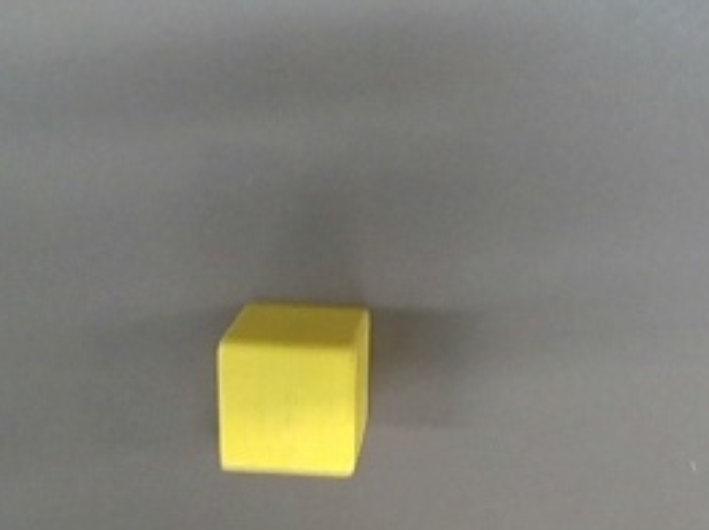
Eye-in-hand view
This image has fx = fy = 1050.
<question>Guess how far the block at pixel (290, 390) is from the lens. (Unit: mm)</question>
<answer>About 377 mm.</answer>
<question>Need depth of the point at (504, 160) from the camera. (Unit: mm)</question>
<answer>About 395 mm.</answer>
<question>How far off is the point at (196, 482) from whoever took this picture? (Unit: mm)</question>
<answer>About 448 mm.</answer>
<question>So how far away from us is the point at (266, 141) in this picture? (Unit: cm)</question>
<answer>About 41 cm.</answer>
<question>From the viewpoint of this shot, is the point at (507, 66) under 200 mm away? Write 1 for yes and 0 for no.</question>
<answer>0</answer>
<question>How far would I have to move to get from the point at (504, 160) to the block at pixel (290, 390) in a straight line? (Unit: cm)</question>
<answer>About 12 cm.</answer>
